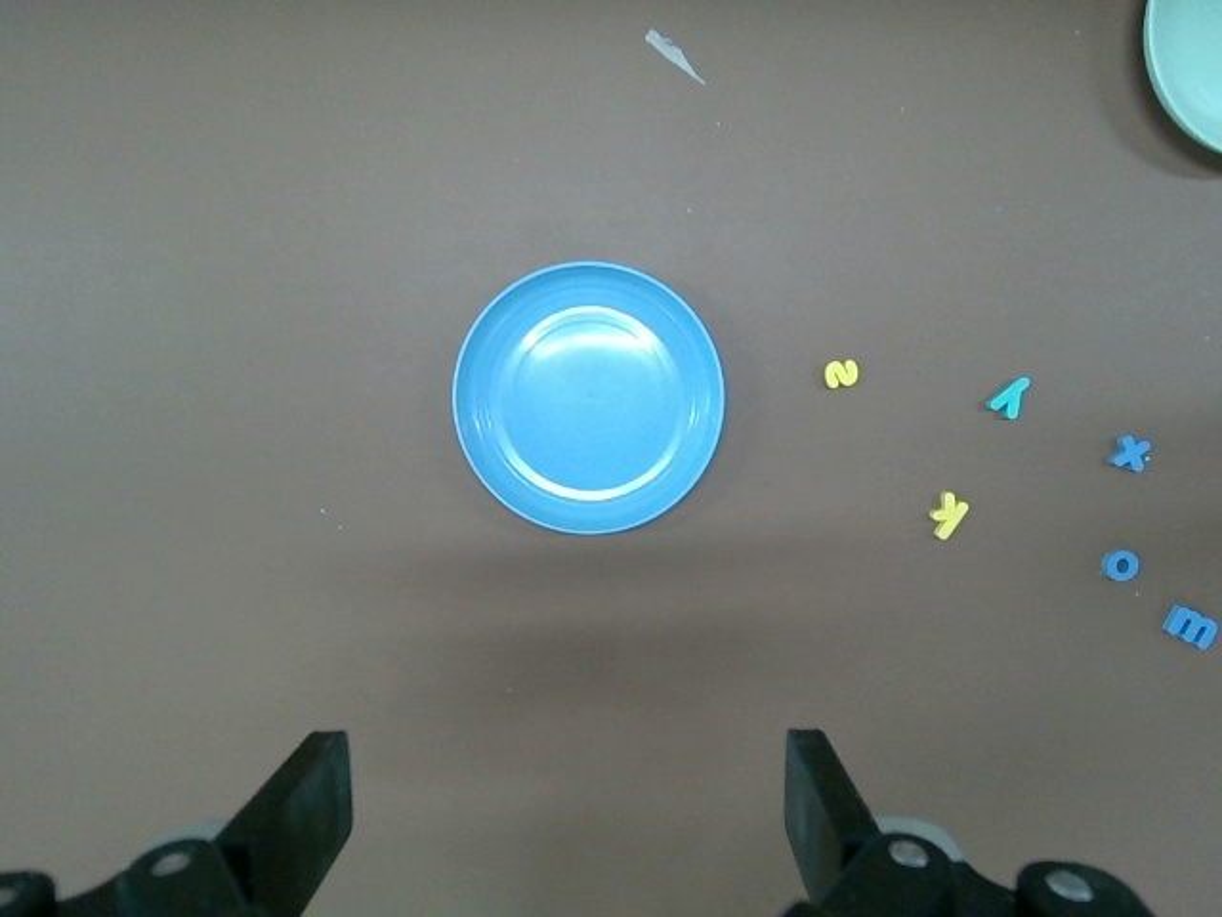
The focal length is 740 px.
What would you say the width of the blue plate @ (587, 377) is?
I'd estimate 19.7 cm.
